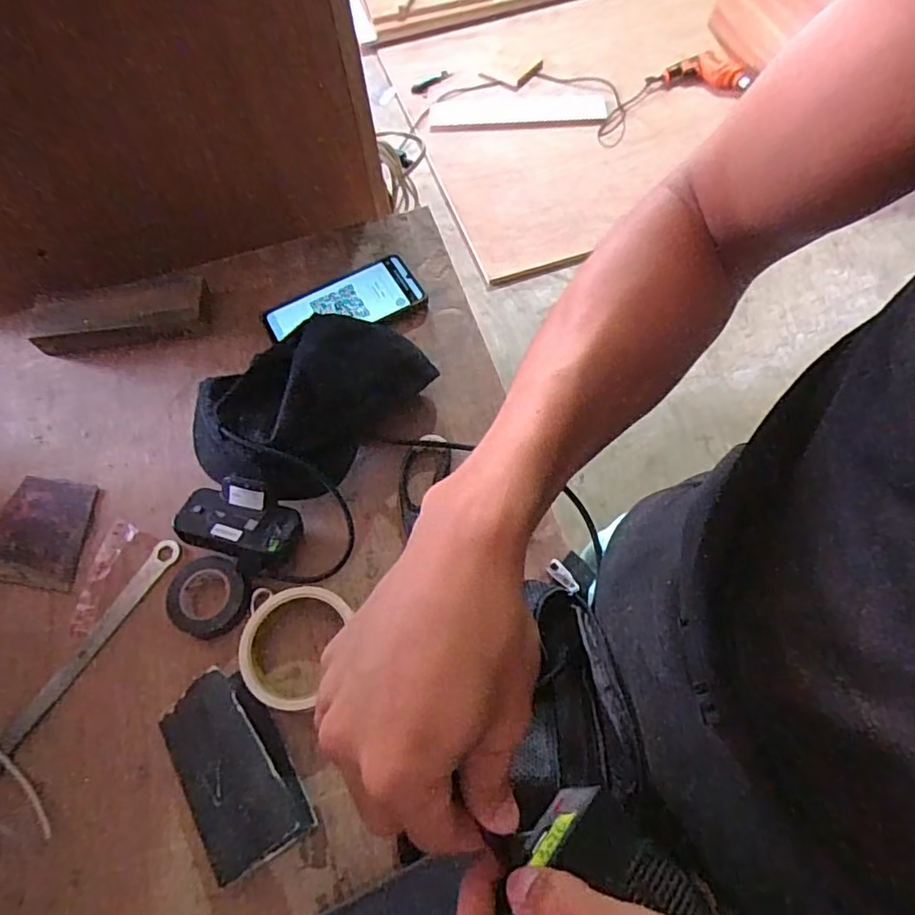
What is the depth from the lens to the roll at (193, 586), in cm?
50.6
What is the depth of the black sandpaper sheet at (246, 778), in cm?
44.3
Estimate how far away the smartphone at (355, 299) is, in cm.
64.3
